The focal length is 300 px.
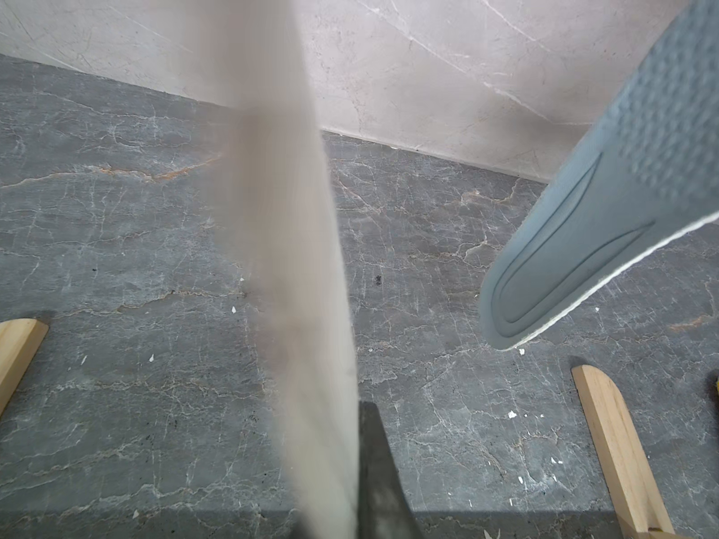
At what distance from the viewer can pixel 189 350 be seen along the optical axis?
0.210 meters

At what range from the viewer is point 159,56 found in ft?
1.041

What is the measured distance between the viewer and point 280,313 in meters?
0.235

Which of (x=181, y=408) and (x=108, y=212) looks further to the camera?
(x=108, y=212)

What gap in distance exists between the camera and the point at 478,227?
0.322 meters

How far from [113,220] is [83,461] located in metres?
0.163

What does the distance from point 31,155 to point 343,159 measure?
10.97 inches

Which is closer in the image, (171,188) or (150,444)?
(150,444)

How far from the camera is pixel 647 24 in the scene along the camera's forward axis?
28.2 centimetres

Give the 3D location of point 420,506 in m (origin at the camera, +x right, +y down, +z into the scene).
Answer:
(0.038, 0.140, 0.196)

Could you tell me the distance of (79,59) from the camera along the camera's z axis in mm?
321

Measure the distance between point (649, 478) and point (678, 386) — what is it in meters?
0.107

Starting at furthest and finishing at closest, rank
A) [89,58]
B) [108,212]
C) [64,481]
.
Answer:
[89,58], [108,212], [64,481]

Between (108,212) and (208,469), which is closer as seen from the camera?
(208,469)

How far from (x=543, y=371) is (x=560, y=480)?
7.1 cm

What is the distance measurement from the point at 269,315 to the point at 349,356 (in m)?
0.068

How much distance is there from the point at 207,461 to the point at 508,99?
425 mm

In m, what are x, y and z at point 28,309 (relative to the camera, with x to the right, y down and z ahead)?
(-0.222, 0.025, 0.201)

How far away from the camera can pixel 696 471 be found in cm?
24.4

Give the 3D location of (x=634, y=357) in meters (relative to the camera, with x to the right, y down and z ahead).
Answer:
(0.254, 0.076, 0.283)

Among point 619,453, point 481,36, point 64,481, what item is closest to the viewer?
point 64,481

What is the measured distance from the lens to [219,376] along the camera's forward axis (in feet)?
0.678

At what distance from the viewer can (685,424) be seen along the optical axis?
26.1cm
